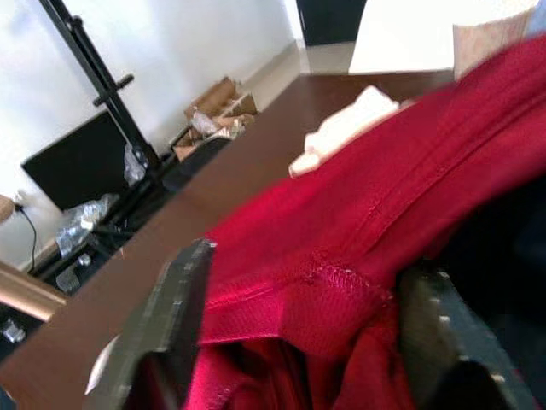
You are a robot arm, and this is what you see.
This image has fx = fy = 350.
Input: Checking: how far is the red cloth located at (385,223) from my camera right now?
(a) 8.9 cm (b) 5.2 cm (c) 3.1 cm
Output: a
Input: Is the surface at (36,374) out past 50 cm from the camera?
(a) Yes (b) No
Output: b
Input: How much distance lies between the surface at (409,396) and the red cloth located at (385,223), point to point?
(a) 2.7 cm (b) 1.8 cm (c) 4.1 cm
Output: c
